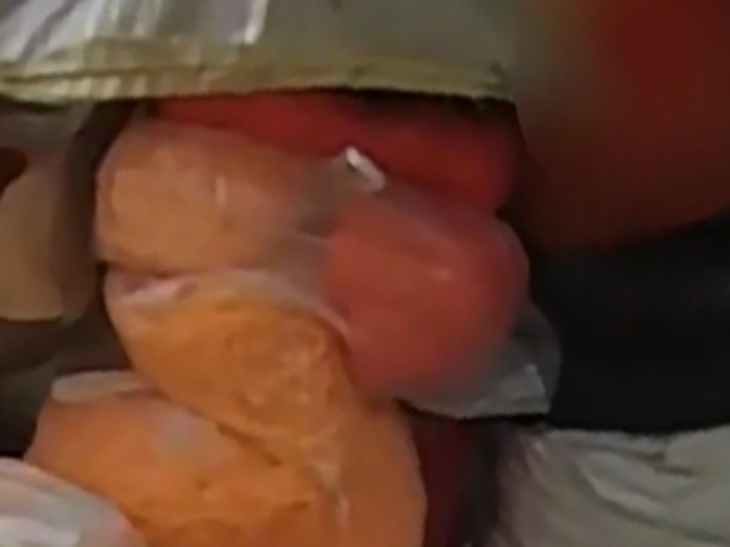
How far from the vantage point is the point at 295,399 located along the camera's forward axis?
4.231 feet

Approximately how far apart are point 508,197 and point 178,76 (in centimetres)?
30.7

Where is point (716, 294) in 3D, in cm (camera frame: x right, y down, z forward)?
(32.9, 2.1, 149.4)

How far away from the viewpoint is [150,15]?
141.1cm

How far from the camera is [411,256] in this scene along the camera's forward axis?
1.378 meters

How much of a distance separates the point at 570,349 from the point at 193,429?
37.3cm

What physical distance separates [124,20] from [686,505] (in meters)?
0.699

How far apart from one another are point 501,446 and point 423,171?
0.318m

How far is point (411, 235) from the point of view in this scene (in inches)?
53.89

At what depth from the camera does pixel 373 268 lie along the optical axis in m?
1.370

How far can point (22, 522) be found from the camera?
3.981ft

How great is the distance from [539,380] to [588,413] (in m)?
0.075

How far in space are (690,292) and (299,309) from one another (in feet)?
1.251

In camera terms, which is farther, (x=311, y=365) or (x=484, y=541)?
(x=484, y=541)

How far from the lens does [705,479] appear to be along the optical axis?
1.496 meters

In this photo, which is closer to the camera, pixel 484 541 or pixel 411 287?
pixel 411 287

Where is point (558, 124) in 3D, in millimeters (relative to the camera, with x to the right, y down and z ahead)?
(165, -128, 1366)

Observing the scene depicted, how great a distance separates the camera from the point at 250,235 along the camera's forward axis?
1389mm

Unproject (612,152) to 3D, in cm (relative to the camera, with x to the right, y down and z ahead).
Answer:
(21.6, -10.5, 139.9)

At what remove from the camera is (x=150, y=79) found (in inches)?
53.07
